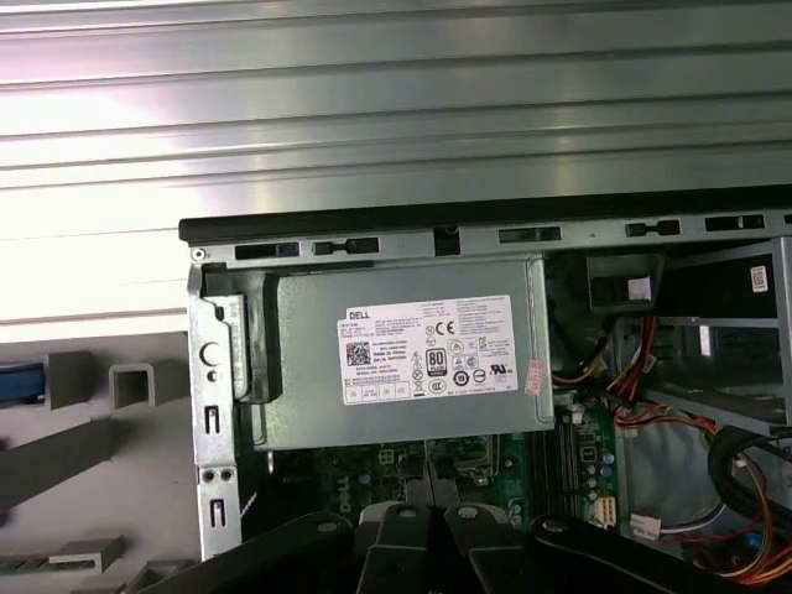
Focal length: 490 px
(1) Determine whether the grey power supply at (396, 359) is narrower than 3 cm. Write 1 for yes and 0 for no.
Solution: 0
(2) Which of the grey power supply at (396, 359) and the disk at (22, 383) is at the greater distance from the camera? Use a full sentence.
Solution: Out of the grey power supply at (396, 359) and the disk at (22, 383), the one further from the camera is the disk.
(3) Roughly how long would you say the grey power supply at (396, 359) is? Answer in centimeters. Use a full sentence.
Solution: Measured along its longest side, the grey power supply at (396, 359) is about 11.7 cm.
